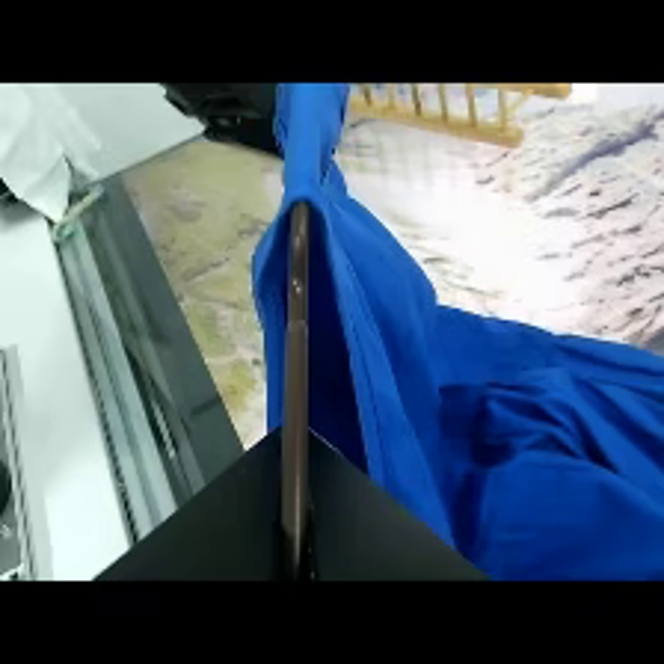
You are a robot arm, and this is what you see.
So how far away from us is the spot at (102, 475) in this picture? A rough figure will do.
65 cm.

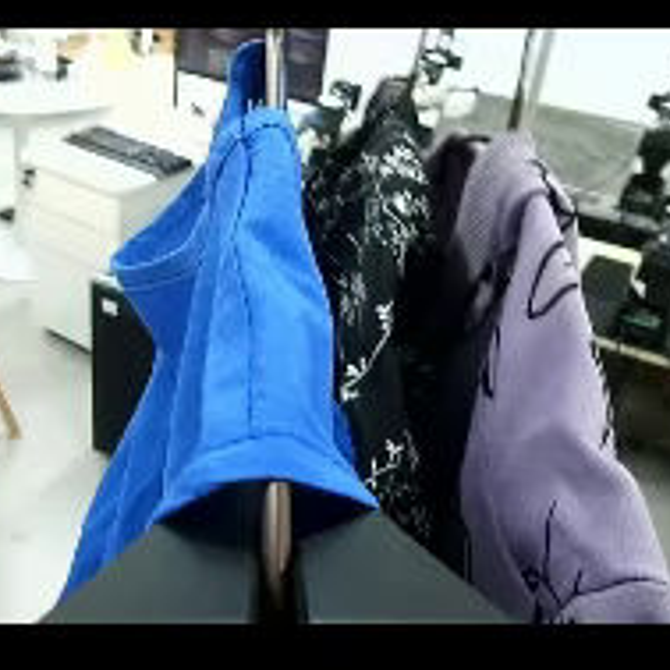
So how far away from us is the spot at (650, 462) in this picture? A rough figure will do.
284 cm.

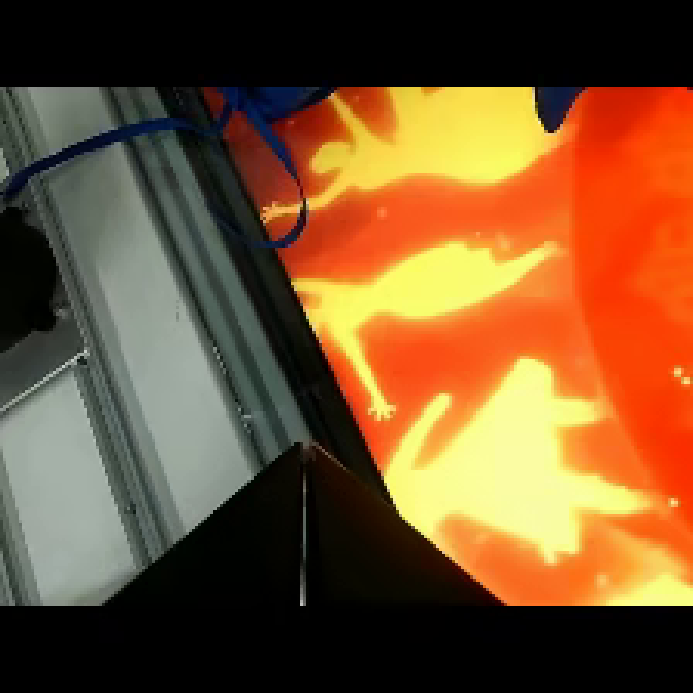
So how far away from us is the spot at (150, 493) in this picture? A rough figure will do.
50 cm.

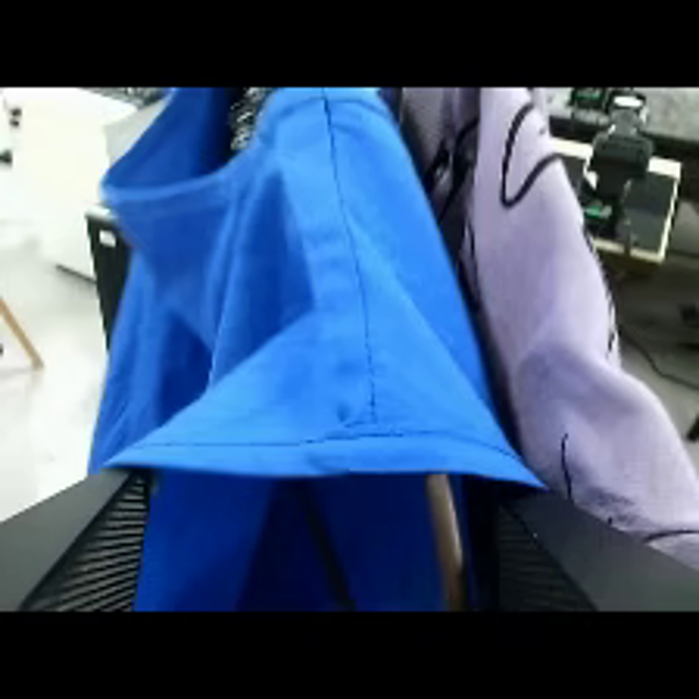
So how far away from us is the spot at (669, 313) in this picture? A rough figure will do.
248 cm.

